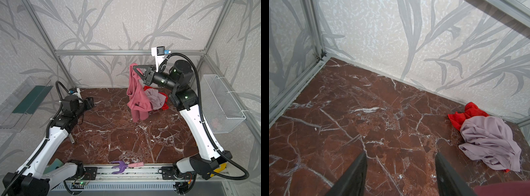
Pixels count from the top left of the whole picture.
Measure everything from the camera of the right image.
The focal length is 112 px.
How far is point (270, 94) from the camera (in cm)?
35.7
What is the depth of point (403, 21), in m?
0.40
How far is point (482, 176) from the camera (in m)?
0.42
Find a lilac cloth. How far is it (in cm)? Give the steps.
Location: (488, 139)
Endpoints: (488, 166), (493, 116)
Span in the image = √((493 − 488)² + (166 − 116)²) = 50 px
True span ≈ 18.6 cm
Distance from the camera = focal length × true span ÷ span in the image = 112 × 18.6 ÷ 50 = 41.7 cm
